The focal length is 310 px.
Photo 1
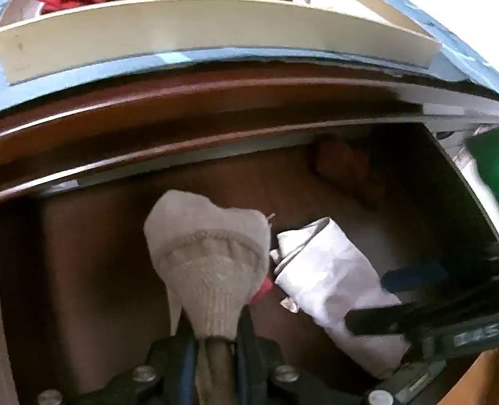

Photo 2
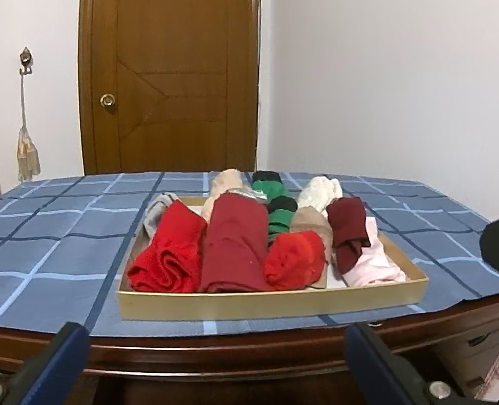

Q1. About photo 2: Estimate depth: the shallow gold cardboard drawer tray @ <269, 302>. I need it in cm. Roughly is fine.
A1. Roughly 24 centimeters.

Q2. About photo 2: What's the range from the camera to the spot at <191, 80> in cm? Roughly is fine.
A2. 142 centimeters from the camera.

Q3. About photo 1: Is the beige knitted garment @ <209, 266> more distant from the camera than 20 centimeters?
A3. No.

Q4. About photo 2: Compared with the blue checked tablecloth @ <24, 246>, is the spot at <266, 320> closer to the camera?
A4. Yes.

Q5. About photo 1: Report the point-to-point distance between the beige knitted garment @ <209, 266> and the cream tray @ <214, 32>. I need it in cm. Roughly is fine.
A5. My estimate is 11 centimeters.

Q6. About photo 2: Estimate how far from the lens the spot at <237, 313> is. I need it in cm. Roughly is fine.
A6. Estimated at 24 centimeters.

